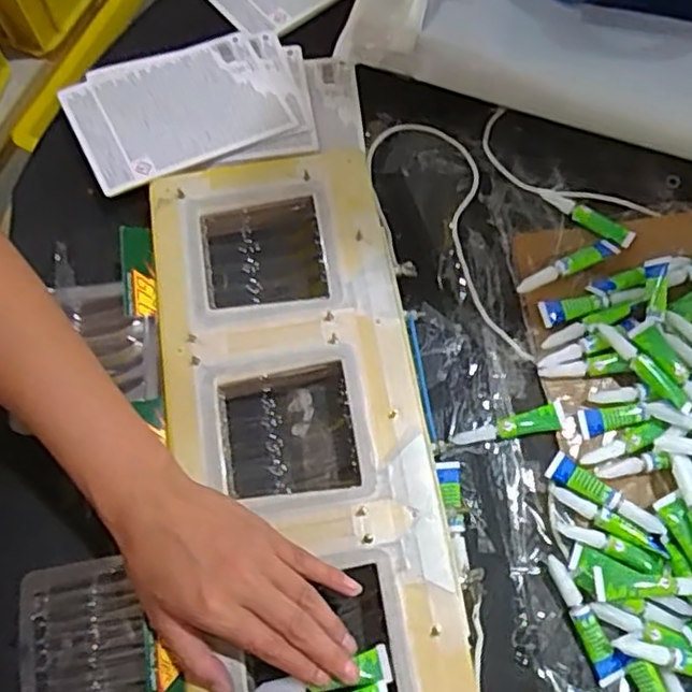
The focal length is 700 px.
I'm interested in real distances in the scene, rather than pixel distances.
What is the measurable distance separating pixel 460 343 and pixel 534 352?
0.054m

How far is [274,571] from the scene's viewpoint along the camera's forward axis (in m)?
0.401

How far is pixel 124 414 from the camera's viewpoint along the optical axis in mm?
414

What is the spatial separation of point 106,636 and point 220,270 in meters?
0.261

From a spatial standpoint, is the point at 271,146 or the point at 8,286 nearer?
the point at 8,286

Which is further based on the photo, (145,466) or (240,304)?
(240,304)

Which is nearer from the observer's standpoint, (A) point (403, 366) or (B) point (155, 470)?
(B) point (155, 470)

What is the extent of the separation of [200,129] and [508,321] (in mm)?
296

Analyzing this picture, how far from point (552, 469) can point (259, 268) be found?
25.5 centimetres

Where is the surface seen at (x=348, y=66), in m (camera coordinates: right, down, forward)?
(0.002, -0.243, 0.603)

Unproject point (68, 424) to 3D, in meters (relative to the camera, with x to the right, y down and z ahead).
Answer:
(-0.160, 0.045, 0.399)

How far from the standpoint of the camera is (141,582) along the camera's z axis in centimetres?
39.2

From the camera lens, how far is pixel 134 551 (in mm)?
394

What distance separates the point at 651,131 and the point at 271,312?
12.40 inches

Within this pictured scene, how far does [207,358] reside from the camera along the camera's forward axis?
479mm

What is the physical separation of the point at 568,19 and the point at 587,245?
6.67 inches

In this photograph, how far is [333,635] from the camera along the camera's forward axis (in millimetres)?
405

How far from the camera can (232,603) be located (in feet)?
1.237

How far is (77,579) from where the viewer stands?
17.93 inches

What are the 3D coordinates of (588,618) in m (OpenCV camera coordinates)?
(0.154, 0.173, 0.441)

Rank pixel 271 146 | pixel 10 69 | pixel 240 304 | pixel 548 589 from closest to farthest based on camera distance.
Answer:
pixel 548 589 → pixel 240 304 → pixel 271 146 → pixel 10 69

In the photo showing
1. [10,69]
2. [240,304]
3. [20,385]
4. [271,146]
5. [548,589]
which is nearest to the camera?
[20,385]

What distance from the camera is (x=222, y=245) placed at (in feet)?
1.716
